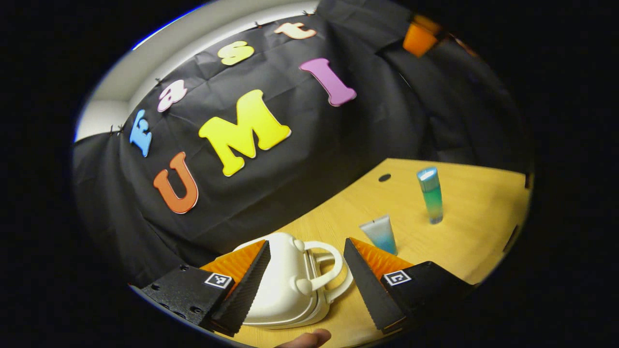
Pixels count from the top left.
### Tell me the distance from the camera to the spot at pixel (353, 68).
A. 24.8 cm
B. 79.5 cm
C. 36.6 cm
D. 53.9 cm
D.

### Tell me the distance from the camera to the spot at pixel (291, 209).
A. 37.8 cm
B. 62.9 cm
B.

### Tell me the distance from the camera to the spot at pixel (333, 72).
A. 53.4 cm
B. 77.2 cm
A.

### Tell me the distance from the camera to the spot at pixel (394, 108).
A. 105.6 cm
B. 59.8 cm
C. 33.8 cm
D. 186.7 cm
B.

